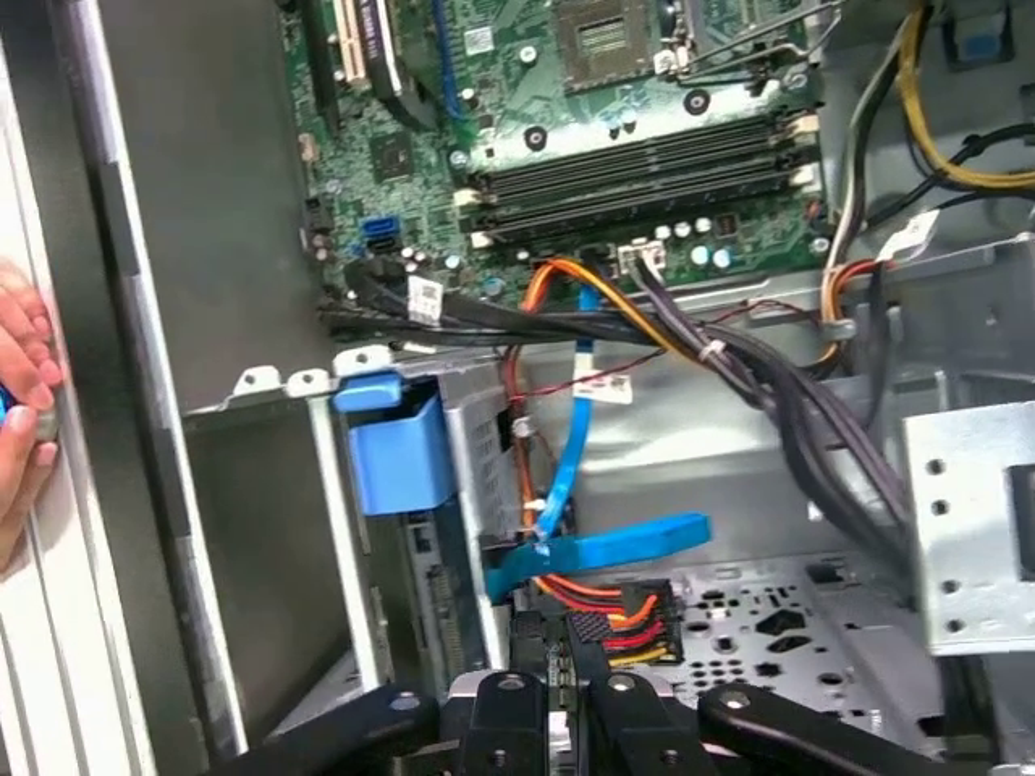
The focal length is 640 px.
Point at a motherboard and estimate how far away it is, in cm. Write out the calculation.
Position in the image: (482, 138)
Endpoints: (301, 151), (819, 151)
Apparent size = 819 - 301 = 518 px
Actual size ~ 24.0 cm
Distance = focal length * actual size / apparent size = 640 * 24.0 / 518 = 29.7 cm
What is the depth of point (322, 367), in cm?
31.3
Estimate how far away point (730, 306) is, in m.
0.30
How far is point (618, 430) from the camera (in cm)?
32.7
